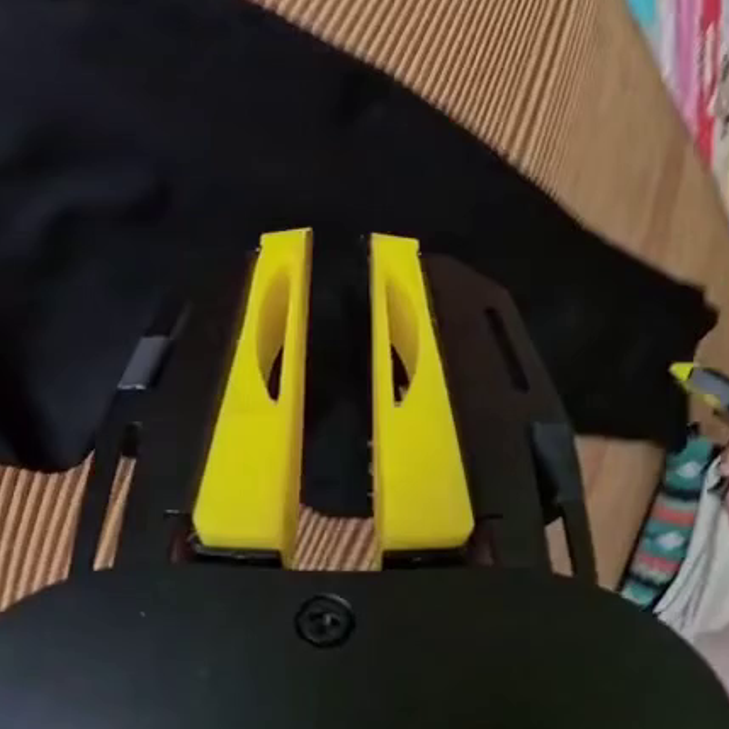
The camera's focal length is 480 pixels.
Input: What's the as-the-crow-flies distance from the black pants located at column 85, row 163 to the point at column 17, row 282? Answer in m.
Output: 0.060 meters.
Input: What is the direct line distance between the point at column 12, row 303 and the point at column 322, row 119? Answer in m.
Output: 0.171 meters.
Input: Is the point at column 12, row 303 nearer than 0.08 meters to the camera or not? Yes or no?
Output: No.
Input: How far is the point at column 182, row 138 from the point at column 476, row 131? Answer in m.
Output: 0.188 meters.
